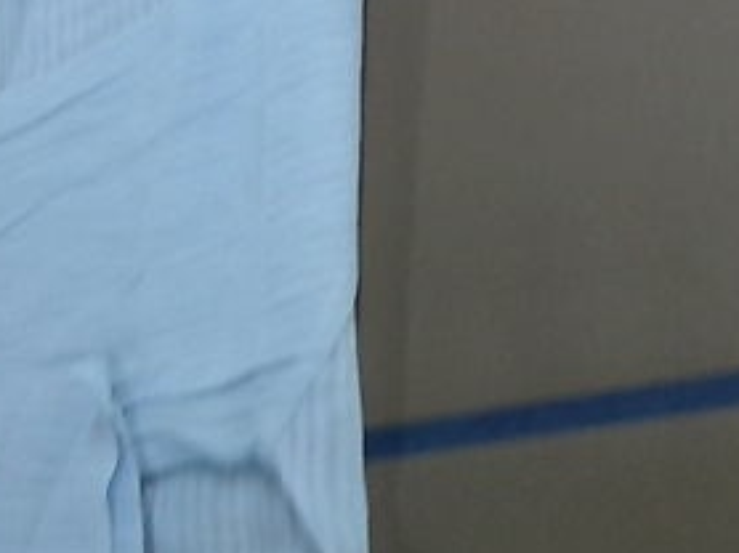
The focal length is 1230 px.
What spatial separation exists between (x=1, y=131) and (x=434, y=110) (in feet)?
0.524

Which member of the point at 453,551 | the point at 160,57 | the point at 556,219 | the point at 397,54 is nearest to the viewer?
the point at 453,551

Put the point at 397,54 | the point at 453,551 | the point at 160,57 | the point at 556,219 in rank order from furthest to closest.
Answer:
the point at 160,57 > the point at 397,54 > the point at 556,219 > the point at 453,551

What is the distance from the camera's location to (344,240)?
1.209 feet

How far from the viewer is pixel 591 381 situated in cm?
32.4

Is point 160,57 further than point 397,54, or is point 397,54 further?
point 160,57

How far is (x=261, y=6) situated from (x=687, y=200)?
0.535 ft

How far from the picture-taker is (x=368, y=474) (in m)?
0.339

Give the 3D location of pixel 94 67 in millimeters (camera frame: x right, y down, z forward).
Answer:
(-94, -72, 440)

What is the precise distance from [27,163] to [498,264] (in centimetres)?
17.6

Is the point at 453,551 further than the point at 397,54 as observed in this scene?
No

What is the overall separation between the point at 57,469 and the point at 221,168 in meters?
0.105

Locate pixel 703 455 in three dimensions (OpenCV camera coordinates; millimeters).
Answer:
(85, 46, 305)

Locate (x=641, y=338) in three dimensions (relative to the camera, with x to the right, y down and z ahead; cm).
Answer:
(7.3, 1.7, 32.3)

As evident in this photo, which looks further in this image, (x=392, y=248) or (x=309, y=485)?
(x=392, y=248)

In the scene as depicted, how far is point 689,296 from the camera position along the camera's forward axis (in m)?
0.323

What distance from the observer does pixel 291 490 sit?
34.1cm

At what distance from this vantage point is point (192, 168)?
0.405m

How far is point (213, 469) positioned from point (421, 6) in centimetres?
15.9

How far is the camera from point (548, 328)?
1.101ft

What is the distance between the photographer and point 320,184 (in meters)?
0.381

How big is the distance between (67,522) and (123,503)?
18mm

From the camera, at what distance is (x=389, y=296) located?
0.359m
